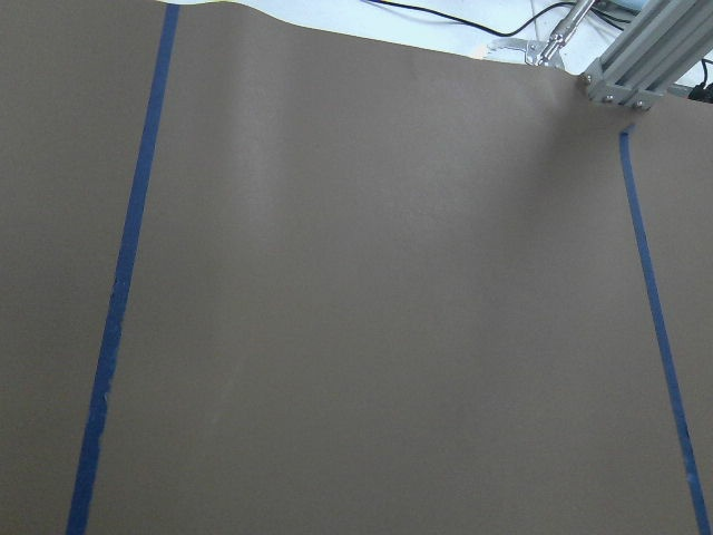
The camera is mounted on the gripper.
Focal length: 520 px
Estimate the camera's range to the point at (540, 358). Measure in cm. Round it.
37

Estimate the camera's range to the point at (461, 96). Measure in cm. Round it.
44

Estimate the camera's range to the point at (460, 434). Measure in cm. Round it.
34

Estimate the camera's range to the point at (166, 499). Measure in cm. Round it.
29

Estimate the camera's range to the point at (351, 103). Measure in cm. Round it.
42

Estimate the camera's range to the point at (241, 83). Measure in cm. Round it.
40

